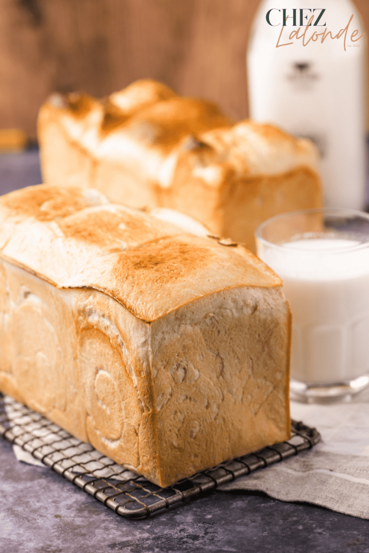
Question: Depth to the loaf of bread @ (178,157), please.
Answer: That's 69.6 cm.

